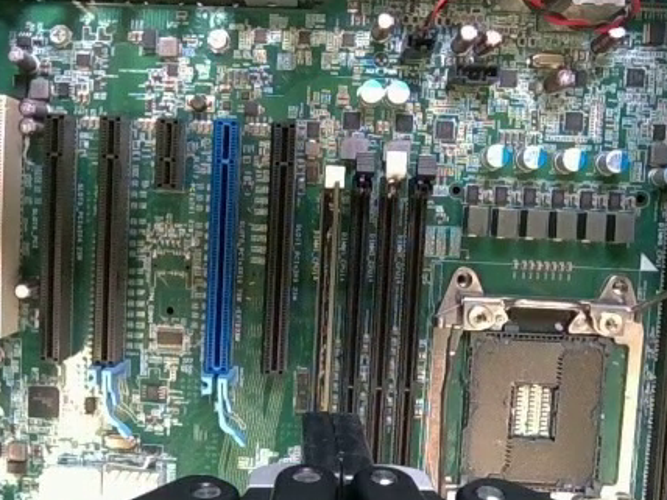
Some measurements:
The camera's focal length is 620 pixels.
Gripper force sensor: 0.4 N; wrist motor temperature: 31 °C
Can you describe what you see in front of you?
I see a green computer motherboard with several long slots, a square processor socket and many small components, with dark gripper parts at the bottom edge.

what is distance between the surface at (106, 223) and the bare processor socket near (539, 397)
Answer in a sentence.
It's about 16.8 cm.

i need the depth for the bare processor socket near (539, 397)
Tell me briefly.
About 22.9 cm.

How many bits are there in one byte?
Eight

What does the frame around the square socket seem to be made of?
Metal

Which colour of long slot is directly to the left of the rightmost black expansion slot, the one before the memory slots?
Blue

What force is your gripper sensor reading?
The gripper force sensor is reading 0.4 N.

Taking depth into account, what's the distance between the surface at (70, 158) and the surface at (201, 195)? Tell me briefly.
Approximately 4.9 cm.

